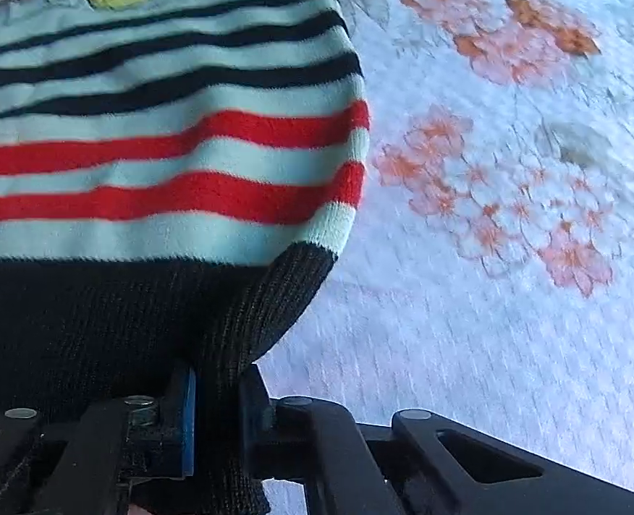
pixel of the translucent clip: not in the image
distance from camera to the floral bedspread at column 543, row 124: 0.23 m
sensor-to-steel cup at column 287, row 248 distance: steel cup not found
